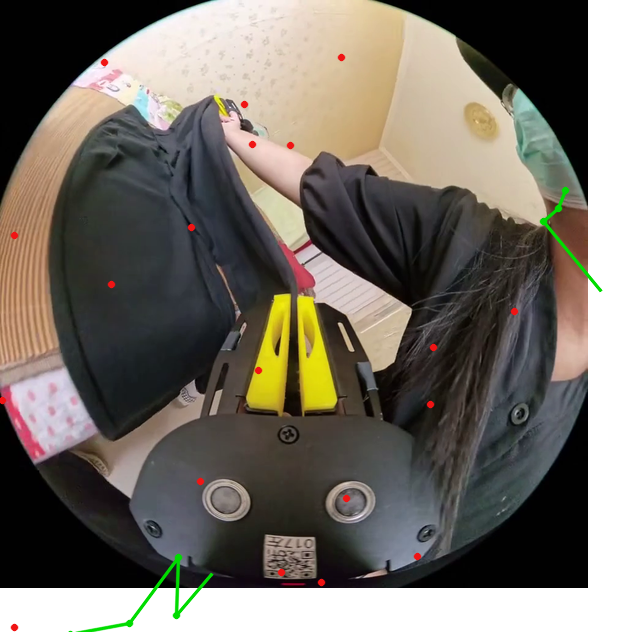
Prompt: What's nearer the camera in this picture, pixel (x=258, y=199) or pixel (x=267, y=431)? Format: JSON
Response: {"answer": "pixel (x=267, y=431)"}

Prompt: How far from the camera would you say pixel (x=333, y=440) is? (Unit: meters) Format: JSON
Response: {"answer_m": 0.044}

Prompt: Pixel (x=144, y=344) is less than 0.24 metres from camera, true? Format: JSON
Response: {"answer": true}

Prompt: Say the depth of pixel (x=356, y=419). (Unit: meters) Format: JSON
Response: {"answer_m": 0.049}

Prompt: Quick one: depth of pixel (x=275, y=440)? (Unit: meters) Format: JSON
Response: {"answer_m": 0.044}

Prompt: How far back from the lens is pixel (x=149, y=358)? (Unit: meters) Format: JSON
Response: {"answer_m": 0.138}

